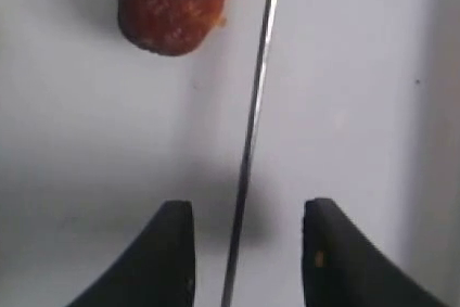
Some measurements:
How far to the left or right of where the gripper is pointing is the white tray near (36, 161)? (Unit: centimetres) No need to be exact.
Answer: 5 centimetres to the left.
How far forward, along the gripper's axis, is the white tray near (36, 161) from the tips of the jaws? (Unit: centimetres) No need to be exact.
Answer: Around 2 centimetres.
